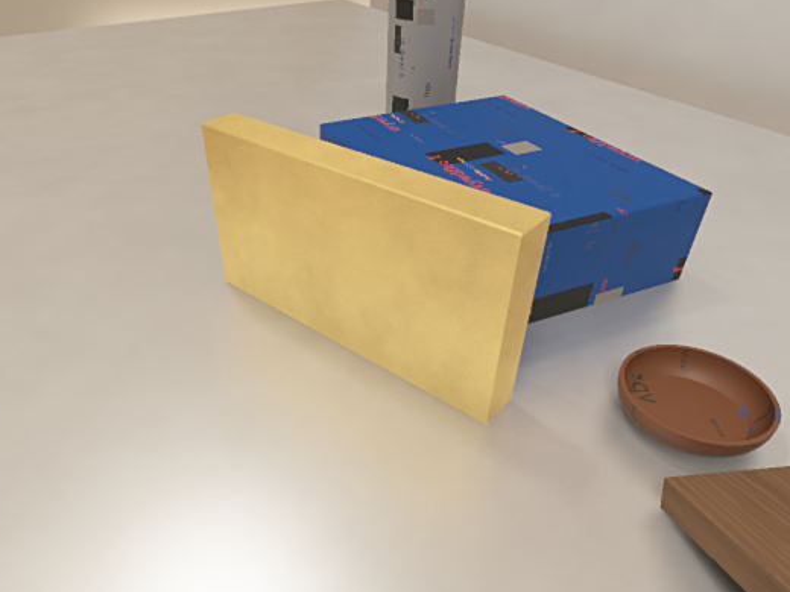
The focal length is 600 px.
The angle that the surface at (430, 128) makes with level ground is 0°.
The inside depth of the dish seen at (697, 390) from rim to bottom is 0.5 inches.
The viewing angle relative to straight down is 56°.
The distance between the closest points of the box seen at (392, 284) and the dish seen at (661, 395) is 1.6 inches.
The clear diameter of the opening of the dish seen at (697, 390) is 2.2 inches.
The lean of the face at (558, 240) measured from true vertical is 0°.
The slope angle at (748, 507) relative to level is 20°.
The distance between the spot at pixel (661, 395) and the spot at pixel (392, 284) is 5.0 inches.
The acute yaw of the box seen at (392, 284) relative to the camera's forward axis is 54°.
